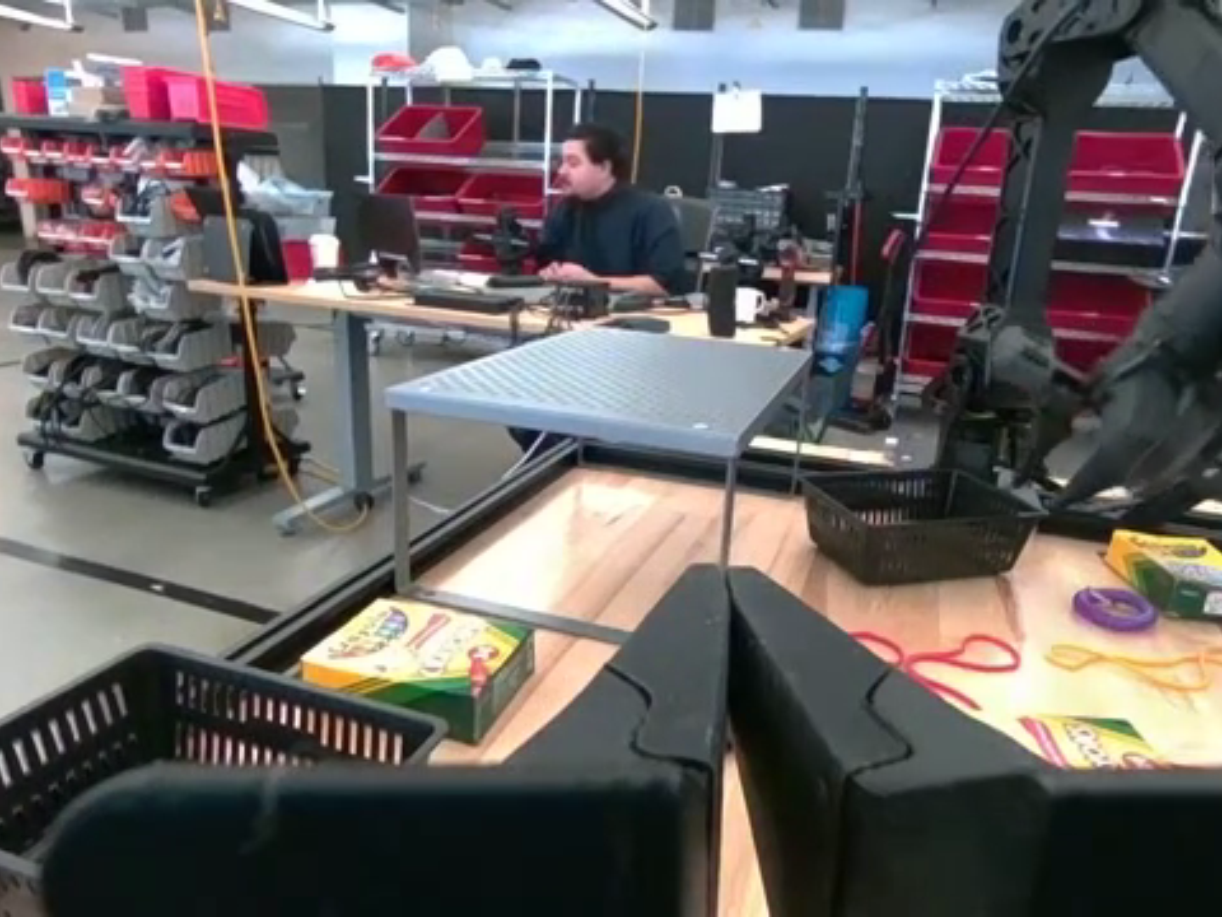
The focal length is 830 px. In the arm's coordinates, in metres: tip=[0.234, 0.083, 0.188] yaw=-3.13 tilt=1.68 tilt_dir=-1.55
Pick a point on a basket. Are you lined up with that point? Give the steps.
Basket: pixel (72, 739)
Spot straight below the gripper: below the picture
Gap right in the picture ≈ -0.235 m
Gap up in the picture ≈ 0.184 m
Picture right, in the arm's axes = (cos(yaw), sin(yaw)) = (cos(-3.13), sin(-3.13)) = (-1.000, -0.012)
Picture up, in the arm's axes = (-sin(yaw), cos(yaw)) = (0.012, -1.000)
Move = gap right × picture right + gap up × picture up = -0.235 × (-1.000, -0.012) + 0.184 × (0.012, -1.000) = (0.237, -0.181) m
New position = tip + move = (0.234, 0.083) + (0.237, -0.181) = (0.471, -0.098) m
Distance to move = √(0.237² + (-0.181)²) = 0.298 m
Lined up (within 0.02 m)? 0.298 ≥ 0.02, so no
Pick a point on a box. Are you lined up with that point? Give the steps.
Box: pixel (416, 648)
Spot straight below the gripper: below the picture
Gap right in the picture ≈ -0.128 m
Gap up in the picture ≈ 0.285 m
Picture right, in the arm's axes = (cos(yaw), sin(yaw)) = (cos(-3.13), sin(-3.13)) = (-1.000, -0.012)
Picture up, in the arm's axes = (-sin(yaw), cos(yaw)) = (0.012, -1.000)
Move = gap right × picture right + gap up × picture up = -0.128 × (-1.000, -0.012) + 0.285 × (0.012, -1.000) = (0.131, -0.283) m
New position = tip + move = (0.234, 0.083) + (0.131, -0.283) = (0.365, -0.200) m
Distance to move = √(0.131² + (-0.283)²) = 0.312 m
Lined up (within 0.02 m)? 0.312 ≥ 0.02, so no
